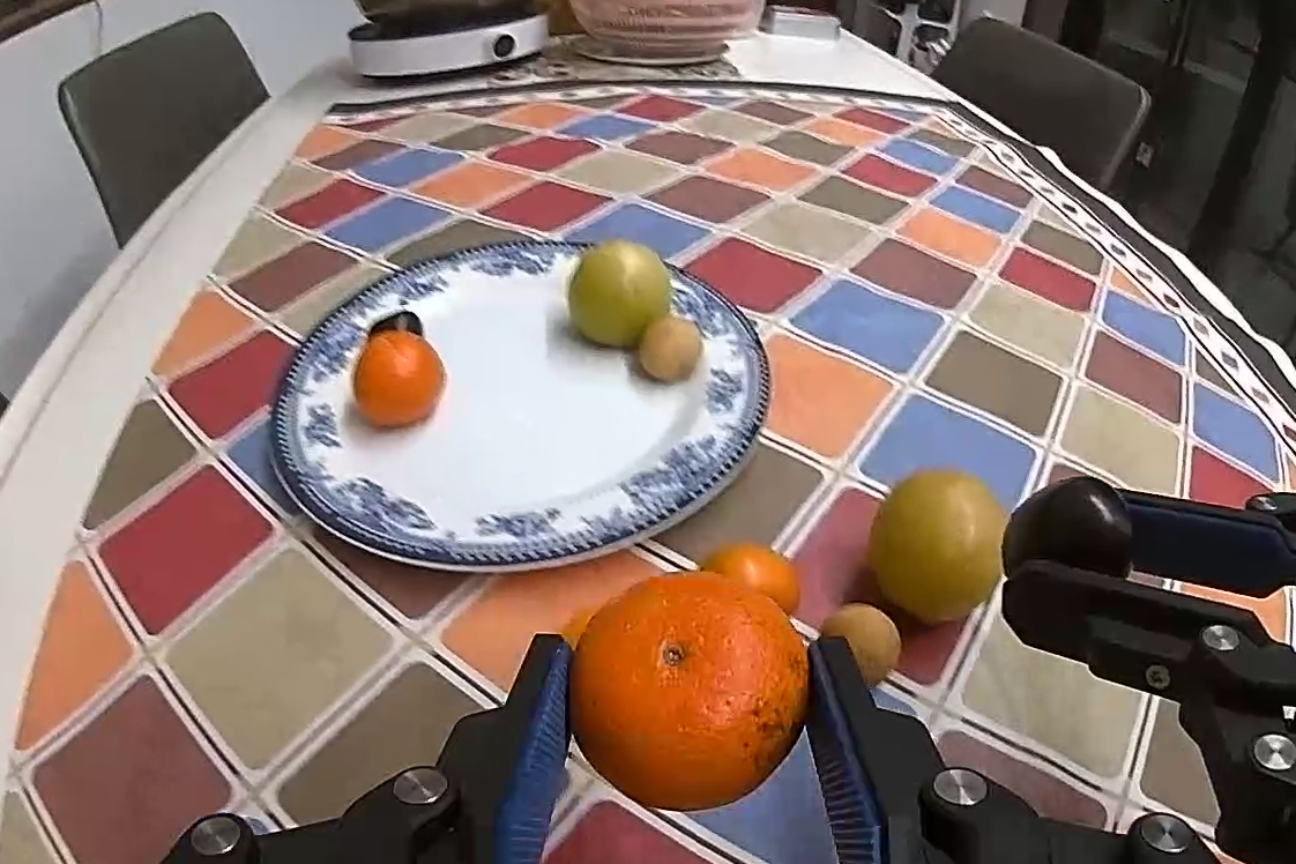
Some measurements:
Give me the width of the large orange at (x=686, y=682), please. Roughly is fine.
38 mm

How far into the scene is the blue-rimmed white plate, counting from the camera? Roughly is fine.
280 mm

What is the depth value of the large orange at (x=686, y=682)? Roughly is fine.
104 mm

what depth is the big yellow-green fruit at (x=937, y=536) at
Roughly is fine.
214 mm

